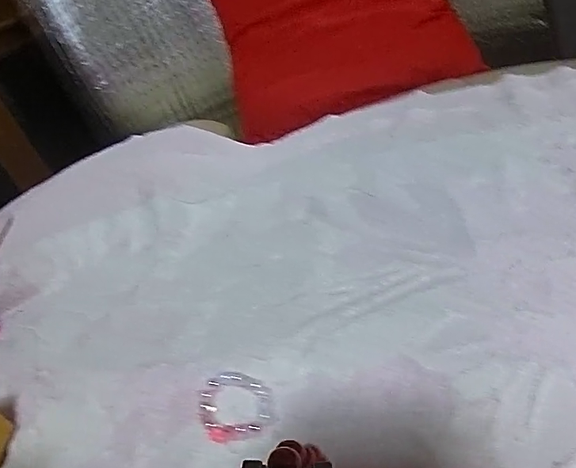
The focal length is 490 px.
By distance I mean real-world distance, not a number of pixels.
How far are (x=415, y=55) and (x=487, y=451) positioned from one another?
0.65 m

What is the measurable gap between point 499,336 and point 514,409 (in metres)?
0.04

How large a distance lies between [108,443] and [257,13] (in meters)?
0.76

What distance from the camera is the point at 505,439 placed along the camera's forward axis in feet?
0.57

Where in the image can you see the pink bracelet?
(237,412)

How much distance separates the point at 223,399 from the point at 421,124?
13.56 inches

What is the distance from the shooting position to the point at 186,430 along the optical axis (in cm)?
25.5

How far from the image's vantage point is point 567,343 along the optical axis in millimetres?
199

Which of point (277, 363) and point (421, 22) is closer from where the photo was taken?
point (277, 363)

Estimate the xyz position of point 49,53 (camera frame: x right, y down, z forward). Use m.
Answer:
(-0.545, -0.456, 1.001)

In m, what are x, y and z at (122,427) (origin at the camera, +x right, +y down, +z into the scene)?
(-0.108, 0.121, 0.283)

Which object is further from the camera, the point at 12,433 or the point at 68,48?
the point at 68,48

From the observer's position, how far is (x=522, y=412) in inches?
7.12

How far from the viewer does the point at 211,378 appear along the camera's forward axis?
0.28 m

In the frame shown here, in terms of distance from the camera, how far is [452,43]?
0.69 meters

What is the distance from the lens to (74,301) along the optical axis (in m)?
0.51

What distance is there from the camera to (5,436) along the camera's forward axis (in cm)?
31.5

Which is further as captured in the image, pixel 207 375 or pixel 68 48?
pixel 68 48
